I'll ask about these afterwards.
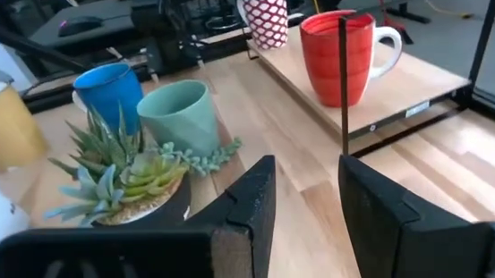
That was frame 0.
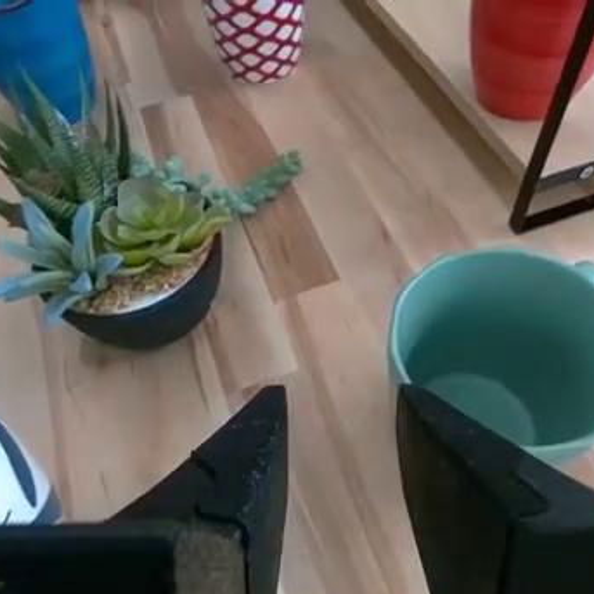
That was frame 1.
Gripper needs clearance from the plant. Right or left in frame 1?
Right.
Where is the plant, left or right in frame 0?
Left.
